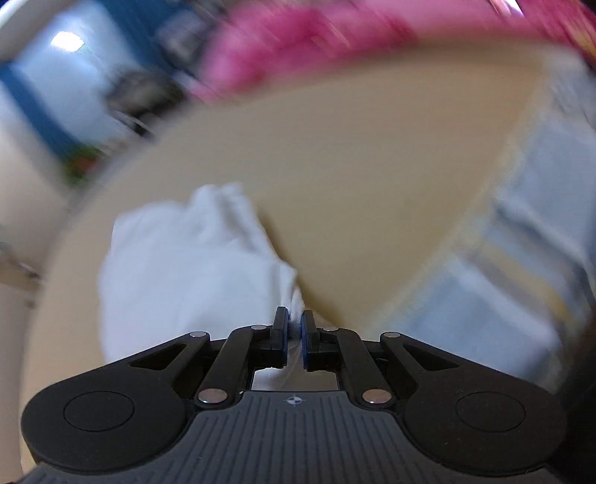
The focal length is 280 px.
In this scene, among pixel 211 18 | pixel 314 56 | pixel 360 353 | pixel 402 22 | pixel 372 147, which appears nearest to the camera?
pixel 360 353

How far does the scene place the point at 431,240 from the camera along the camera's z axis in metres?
0.219

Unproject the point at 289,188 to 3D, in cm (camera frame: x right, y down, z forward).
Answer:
(-0.8, -8.0, 35.9)

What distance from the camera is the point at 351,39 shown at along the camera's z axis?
0.611 metres

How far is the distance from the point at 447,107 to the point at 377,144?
0.130m

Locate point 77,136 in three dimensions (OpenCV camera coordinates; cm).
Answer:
(-207.1, -107.0, 187.3)

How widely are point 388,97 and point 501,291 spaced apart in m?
0.392

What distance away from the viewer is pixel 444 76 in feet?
1.259

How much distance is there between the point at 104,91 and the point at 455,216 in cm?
250.5

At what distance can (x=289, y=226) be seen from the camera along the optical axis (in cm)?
31.1

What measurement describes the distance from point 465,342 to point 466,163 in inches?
7.50

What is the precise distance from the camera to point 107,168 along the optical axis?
1699 millimetres

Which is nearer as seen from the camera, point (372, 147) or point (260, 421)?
point (260, 421)

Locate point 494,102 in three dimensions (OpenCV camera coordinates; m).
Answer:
(0.278, -0.207, 0.278)

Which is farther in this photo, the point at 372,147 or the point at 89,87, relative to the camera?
the point at 89,87

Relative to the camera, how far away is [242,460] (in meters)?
0.039

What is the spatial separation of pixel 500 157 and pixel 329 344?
27.4 cm

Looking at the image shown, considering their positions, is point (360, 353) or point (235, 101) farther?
point (235, 101)

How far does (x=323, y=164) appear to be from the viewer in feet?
1.187

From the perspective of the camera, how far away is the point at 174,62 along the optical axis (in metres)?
1.729

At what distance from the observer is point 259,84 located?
90.8 centimetres

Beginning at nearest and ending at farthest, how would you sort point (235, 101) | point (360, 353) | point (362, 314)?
1. point (360, 353)
2. point (362, 314)
3. point (235, 101)

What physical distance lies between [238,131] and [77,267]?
64.4 centimetres
